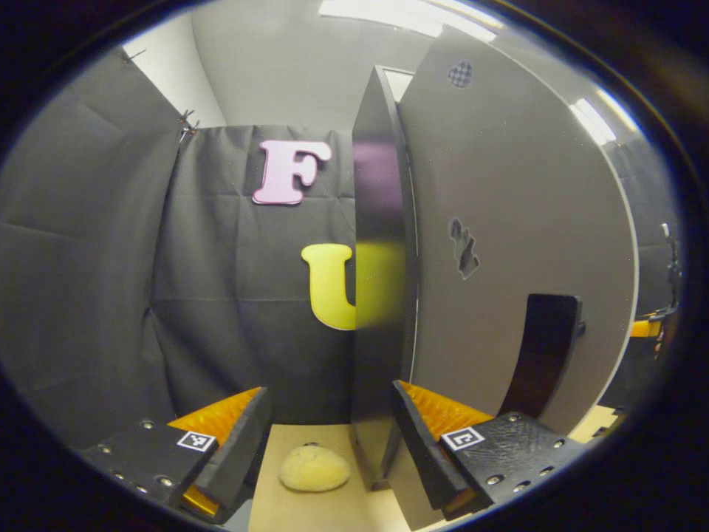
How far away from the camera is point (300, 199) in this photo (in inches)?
32.93

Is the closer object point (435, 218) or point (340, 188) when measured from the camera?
point (435, 218)

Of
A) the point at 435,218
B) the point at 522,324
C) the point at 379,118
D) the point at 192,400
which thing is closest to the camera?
the point at 522,324

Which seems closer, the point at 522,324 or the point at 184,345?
the point at 522,324

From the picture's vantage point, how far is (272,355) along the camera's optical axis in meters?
0.73

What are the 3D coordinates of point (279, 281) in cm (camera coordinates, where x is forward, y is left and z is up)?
(77.7, 25.6, -6.2)

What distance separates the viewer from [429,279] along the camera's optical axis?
322mm

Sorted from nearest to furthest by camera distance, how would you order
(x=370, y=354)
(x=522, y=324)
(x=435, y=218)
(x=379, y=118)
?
(x=522, y=324), (x=435, y=218), (x=379, y=118), (x=370, y=354)

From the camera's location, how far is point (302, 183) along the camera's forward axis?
0.85m

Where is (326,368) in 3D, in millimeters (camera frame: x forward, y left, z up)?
(770, 90, -416)

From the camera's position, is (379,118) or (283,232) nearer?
(379,118)

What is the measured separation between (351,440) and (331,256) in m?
0.77

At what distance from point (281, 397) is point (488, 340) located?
80.7cm

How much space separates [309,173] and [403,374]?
847mm

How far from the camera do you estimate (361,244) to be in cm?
58.1

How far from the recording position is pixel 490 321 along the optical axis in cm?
20.0

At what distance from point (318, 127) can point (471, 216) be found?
3.258 ft

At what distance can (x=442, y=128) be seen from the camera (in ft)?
0.83

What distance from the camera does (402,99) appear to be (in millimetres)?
338

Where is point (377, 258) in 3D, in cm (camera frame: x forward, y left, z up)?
(46.2, -4.5, 1.7)

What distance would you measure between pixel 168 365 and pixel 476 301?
977 millimetres

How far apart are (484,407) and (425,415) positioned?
14.7cm

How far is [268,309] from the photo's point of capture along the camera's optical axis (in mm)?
755
